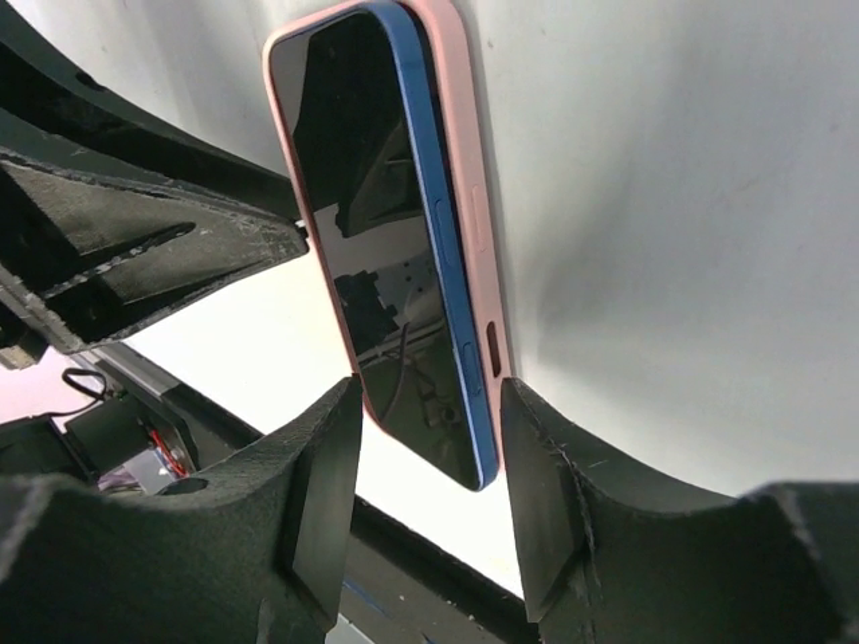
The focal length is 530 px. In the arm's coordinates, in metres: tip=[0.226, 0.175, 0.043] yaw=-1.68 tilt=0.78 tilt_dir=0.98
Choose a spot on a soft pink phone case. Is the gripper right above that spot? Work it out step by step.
Soft pink phone case: at (439, 19)
Going straight down, the gripper lands at: (453, 369)
Offset right in the picture ≈ -0.010 m
Offset up in the picture ≈ 0.089 m
Picture right, in the arm's axes = (cos(yaw), sin(yaw)) = (cos(-1.68), sin(-1.68)) = (-0.109, -0.994)
Picture up, in the arm's axes = (-sin(yaw), cos(yaw)) = (0.994, -0.109)
Move = offset right × picture right + offset up × picture up = -0.010 × (-0.109, -0.994) + 0.089 × (0.994, -0.109) = (0.090, 0.000) m
Goal = tip + move = (0.226, 0.175) + (0.090, 0.000) = (0.316, 0.175) m
Distance to move = √(0.090² + 0.000²) = 0.090 m
Lined up (within 0.02 m)? 0.090 ≥ 0.02, so no
